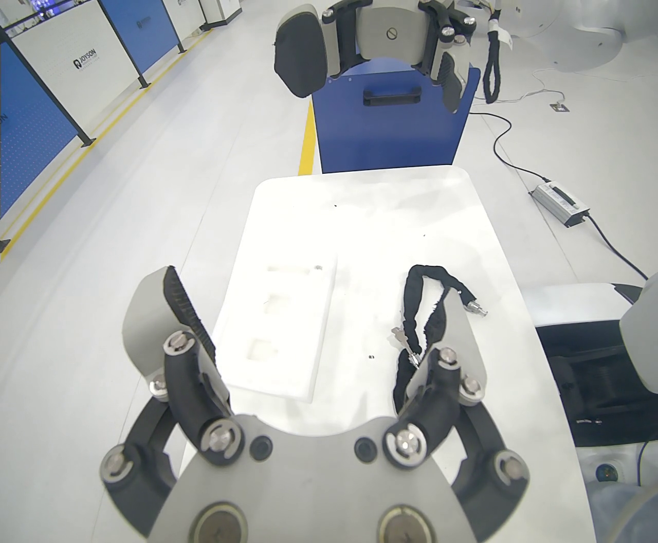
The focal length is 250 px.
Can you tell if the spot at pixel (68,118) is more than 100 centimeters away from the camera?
Yes.
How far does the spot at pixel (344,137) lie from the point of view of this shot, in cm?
Depth: 70.6 centimeters.
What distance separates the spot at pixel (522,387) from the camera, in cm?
Depth: 37.1 centimeters.
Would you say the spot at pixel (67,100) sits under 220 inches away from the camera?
Yes.
